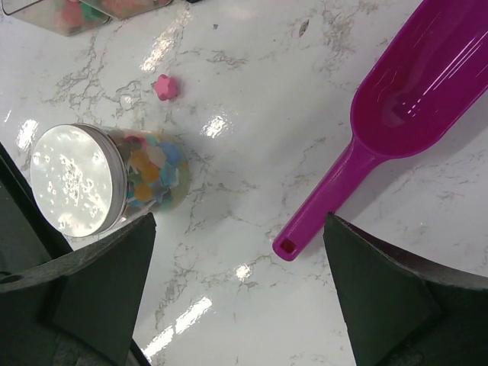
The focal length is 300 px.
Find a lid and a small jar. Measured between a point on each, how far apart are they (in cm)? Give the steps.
Lid: pixel (78, 178), depth ≈ 21.3 cm
Small jar: pixel (97, 178), depth ≈ 20.6 cm
Gap in the image plane ≈ 1.7 cm
Depth gap = 21.3 - 20.6 = 0.7 cm
Straight-line distance = √(gap in the image plane² + depth gap²) = √(1.7² + 0.7²) = 1.8 cm
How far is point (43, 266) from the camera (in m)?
0.09
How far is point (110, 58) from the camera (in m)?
0.32
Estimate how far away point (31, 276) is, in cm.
7.8
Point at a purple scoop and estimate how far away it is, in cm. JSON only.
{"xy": [429, 76], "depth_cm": 18.3}
